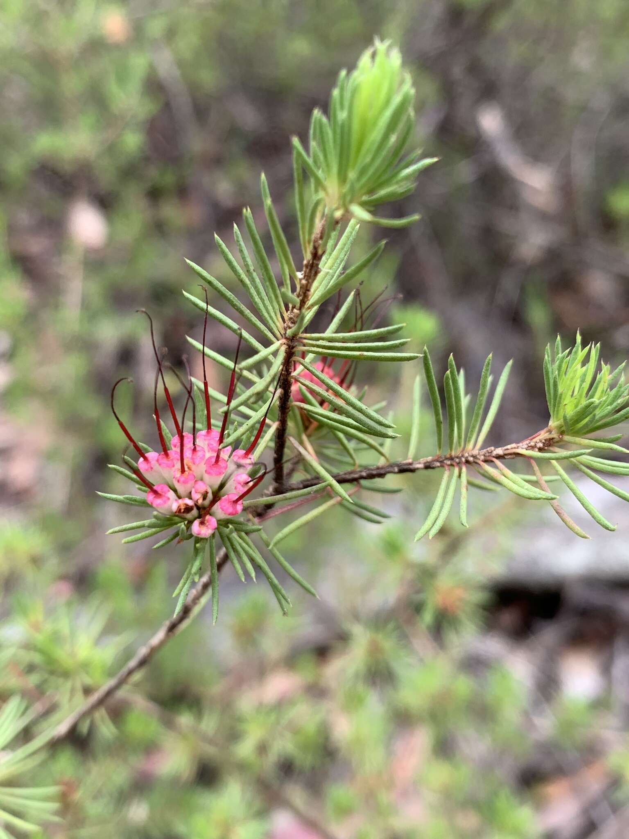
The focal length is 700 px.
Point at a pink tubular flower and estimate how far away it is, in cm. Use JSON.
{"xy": [192, 461], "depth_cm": 8.0}
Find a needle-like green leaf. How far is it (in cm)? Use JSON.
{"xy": [433, 397], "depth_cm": 8.4}
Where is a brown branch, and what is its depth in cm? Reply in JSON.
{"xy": [438, 461], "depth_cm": 8.9}
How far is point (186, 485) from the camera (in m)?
0.079
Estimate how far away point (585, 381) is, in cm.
8.2
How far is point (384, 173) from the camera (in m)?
0.074
